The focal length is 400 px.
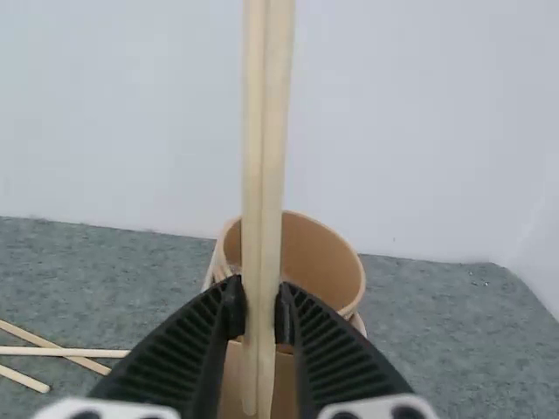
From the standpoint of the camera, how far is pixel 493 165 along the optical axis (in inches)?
19.00

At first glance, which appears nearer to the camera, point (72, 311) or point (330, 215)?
point (72, 311)

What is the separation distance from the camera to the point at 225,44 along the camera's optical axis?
15.22 inches

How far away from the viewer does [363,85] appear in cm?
41.8

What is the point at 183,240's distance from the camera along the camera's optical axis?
466 millimetres

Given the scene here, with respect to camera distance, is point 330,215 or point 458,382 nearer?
point 458,382

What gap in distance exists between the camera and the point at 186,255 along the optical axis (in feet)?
1.468

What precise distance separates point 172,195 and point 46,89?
166 mm

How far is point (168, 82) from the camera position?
1.321 feet

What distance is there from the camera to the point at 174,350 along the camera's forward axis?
0.091 metres

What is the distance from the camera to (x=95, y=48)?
381 millimetres

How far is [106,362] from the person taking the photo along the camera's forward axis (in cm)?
32.8

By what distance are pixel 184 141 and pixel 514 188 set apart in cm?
41.1

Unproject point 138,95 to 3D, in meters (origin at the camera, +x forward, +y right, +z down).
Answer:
(0.408, -0.140, -0.113)

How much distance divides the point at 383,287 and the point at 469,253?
185mm

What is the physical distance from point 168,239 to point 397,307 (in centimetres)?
27.0

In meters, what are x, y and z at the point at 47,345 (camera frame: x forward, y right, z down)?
(0.332, -0.189, 0.116)

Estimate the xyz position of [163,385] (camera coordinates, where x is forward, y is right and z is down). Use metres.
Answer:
(0.081, -0.023, 0.037)

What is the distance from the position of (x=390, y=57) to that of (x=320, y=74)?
7.3 centimetres

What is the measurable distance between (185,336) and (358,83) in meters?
0.375
